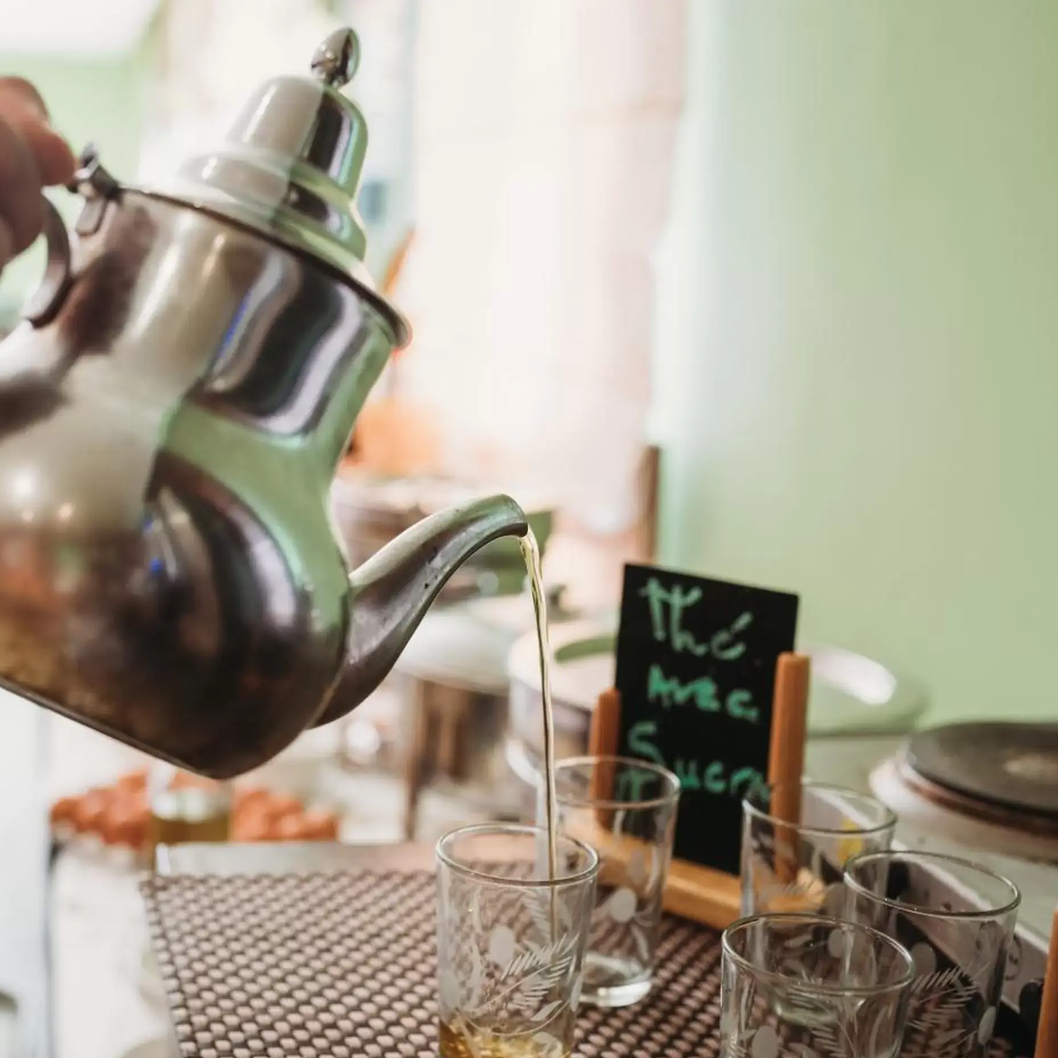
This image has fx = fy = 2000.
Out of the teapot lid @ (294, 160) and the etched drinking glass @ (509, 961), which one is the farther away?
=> etched drinking glass
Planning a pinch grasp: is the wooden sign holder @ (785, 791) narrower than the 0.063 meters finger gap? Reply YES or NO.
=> NO.
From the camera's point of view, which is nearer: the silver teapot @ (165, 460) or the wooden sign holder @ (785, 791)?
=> silver teapot
